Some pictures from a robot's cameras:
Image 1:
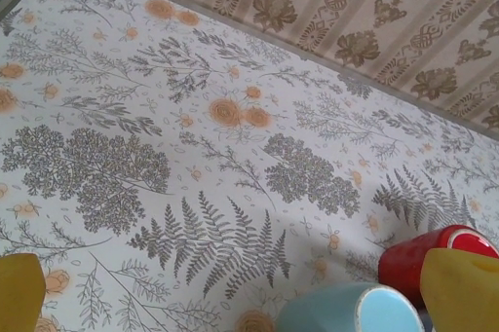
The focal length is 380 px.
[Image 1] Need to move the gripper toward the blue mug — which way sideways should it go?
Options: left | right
right
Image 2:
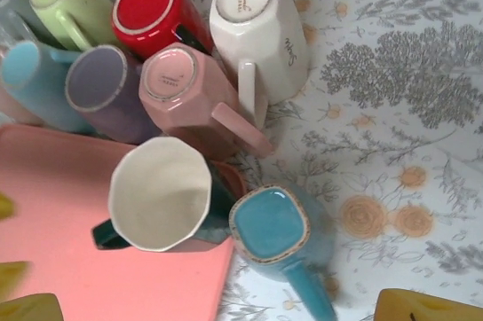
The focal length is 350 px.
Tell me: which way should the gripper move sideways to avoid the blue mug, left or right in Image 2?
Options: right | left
right
